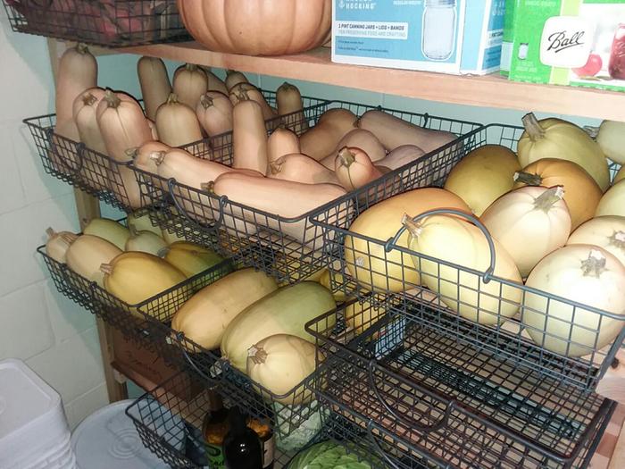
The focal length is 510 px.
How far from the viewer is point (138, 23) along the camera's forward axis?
2.98ft

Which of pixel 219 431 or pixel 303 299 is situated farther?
pixel 219 431

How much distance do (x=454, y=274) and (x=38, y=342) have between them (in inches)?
46.6

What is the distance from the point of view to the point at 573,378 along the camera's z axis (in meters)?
0.54

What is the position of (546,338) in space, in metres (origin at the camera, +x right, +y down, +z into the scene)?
(0.25, 0.11, 0.54)

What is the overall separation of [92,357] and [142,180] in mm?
738

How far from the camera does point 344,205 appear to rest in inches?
28.4

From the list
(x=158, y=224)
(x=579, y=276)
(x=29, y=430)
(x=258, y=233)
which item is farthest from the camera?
(x=29, y=430)

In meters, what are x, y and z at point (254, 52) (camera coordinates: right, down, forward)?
(-0.09, -0.27, 0.77)

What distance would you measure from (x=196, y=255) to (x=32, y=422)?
0.50 metres

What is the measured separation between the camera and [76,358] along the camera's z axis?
1435 mm

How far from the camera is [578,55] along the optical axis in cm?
49

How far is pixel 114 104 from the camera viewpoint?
37.8 inches

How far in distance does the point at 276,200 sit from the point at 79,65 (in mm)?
633

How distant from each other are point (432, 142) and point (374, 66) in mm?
326

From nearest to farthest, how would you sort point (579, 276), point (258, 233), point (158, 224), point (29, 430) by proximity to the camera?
point (579, 276) < point (258, 233) < point (158, 224) < point (29, 430)

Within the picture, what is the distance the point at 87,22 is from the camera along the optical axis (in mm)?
927

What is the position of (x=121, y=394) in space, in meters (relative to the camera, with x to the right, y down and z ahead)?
(-0.58, 0.48, 1.55)

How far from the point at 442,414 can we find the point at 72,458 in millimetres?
926

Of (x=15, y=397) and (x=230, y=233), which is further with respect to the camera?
(x=15, y=397)

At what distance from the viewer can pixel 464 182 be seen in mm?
767

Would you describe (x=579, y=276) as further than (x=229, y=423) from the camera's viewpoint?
No

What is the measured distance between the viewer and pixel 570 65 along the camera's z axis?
0.49m
